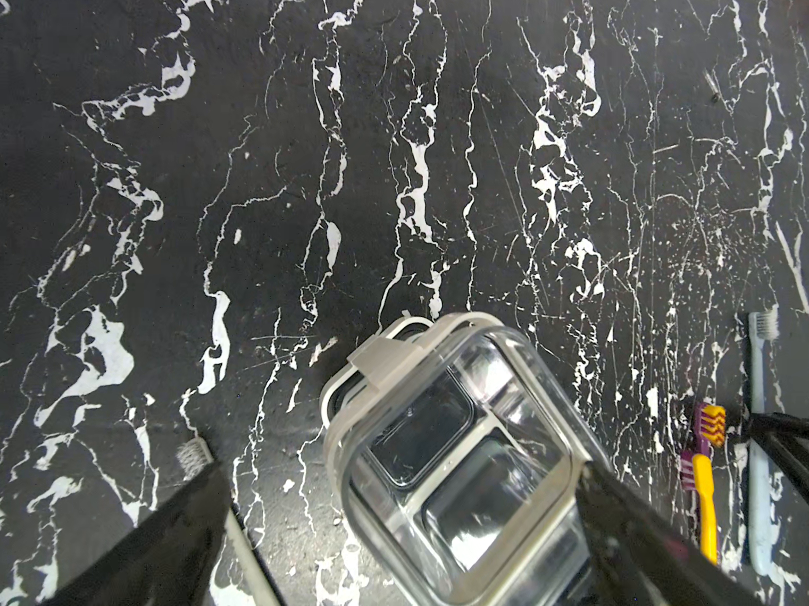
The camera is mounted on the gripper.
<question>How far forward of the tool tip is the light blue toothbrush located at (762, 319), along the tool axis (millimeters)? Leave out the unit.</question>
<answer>187</answer>
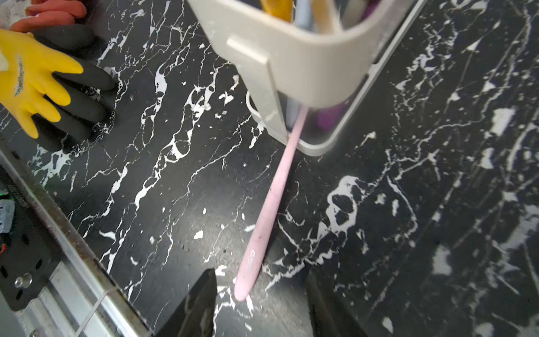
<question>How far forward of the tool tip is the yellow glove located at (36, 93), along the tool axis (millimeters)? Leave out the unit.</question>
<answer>145</answer>
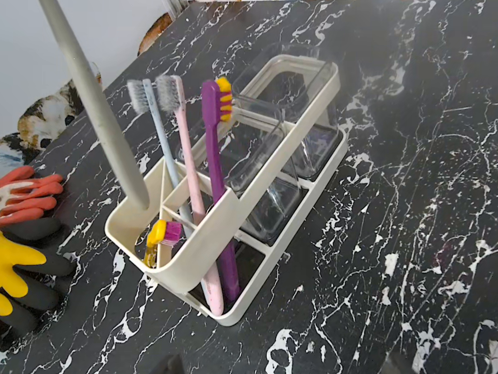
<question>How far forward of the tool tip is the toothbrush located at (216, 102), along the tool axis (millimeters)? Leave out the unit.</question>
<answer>126</answer>
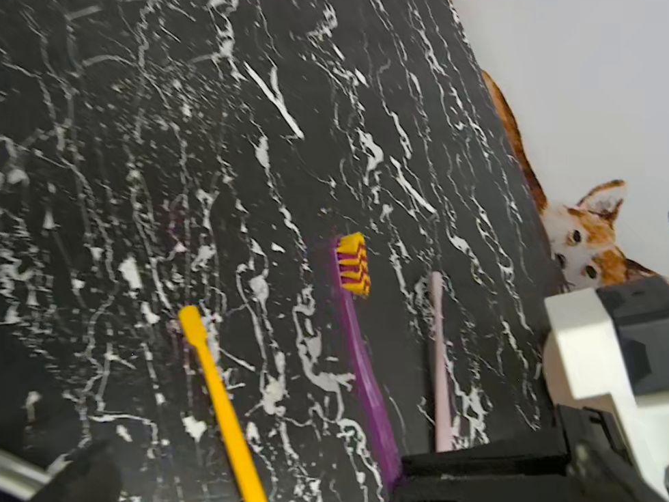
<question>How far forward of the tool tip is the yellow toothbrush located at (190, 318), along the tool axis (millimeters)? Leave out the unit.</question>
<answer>176</answer>
